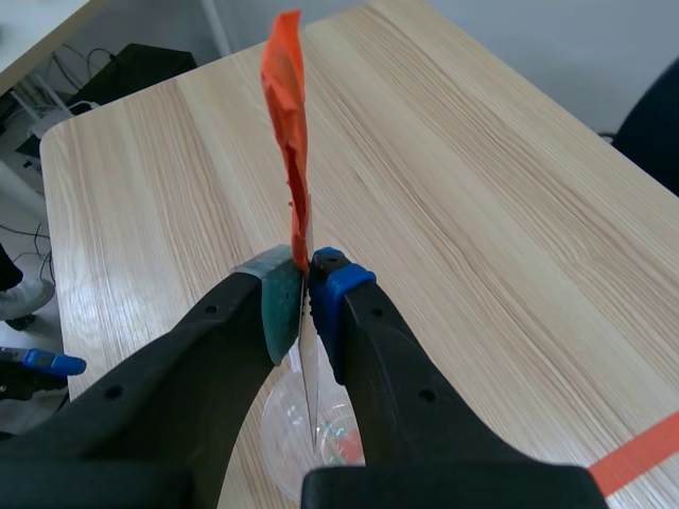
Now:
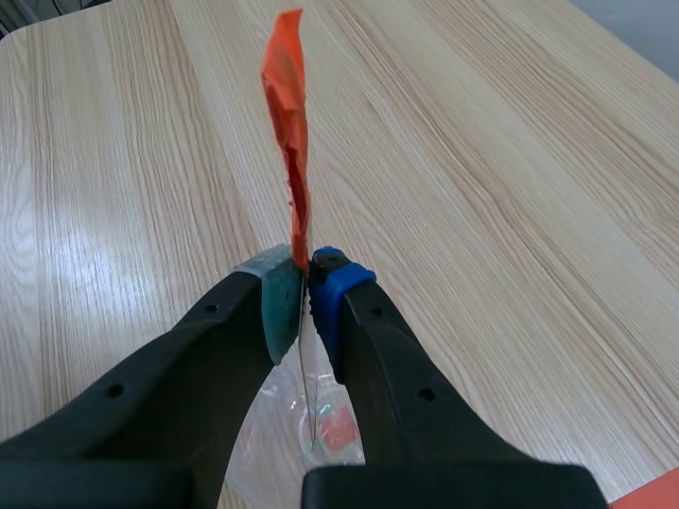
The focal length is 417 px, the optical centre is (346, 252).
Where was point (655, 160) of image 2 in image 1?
[588, 211]
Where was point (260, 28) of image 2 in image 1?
[261, 112]
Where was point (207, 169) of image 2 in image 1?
[229, 240]
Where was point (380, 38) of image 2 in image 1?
[362, 116]
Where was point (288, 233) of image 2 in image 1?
hidden
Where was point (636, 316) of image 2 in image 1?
[575, 341]
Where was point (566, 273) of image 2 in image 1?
[520, 310]
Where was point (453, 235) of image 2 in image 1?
[431, 285]
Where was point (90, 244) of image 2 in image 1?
[141, 310]
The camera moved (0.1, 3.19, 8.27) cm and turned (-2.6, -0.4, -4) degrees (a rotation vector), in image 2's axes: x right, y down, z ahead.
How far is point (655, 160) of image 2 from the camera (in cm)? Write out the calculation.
In image 1: (588, 211)
Lens distortion: small
Corrected for the turn = (588, 211) rotated by (2.6, 0.4, 4) degrees = (596, 209)
Shift in x = 596 − 655 = -59 px
Pixels from centre = 596 − 346 = 250 px
Depth = (focal length × move right − pixels from centre × move ahead) / shift = (417 × 0.1 − 250 × 8.27) / (-59) = (41.7 − 2067.5) / (-59) = -2025.8 / (-59) = 34.3 cm
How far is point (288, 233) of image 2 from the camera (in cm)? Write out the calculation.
In image 1: hidden, so can't triangulate
Estimated depth ≈ 32.2 cm
